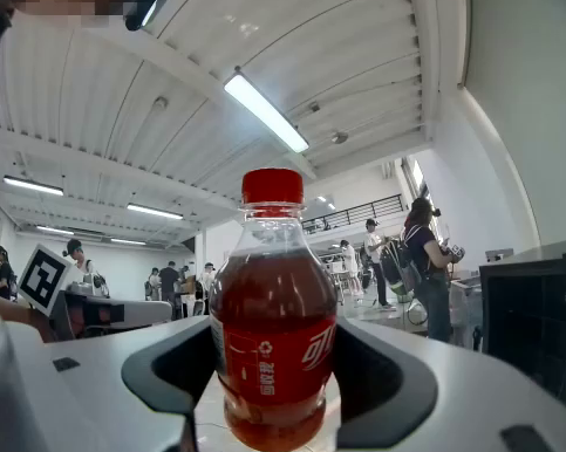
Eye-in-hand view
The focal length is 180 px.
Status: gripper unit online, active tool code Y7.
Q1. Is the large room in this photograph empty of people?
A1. No, it is not.

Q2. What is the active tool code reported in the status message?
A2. The active tool code is Y7.

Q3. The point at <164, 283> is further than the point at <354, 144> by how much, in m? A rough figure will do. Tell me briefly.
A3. Looks like 1.8m.

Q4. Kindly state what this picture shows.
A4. The picture shows a red-capped bottle of dark liquid between the jaws of a gripper, in a spacious white room with several people in the background.

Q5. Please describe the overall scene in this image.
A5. A plastic bottle of dark reddish-brown liquid, with a red cap and a red label, stands between the dark jaws of a gripper in the foreground. Behind it is a bright, white-walled room with a ribbed ceiling and long ceiling lights. Several people are standing in the background, including one wearing a backpack on the right, and a black-and-white square marker is visible on the left.

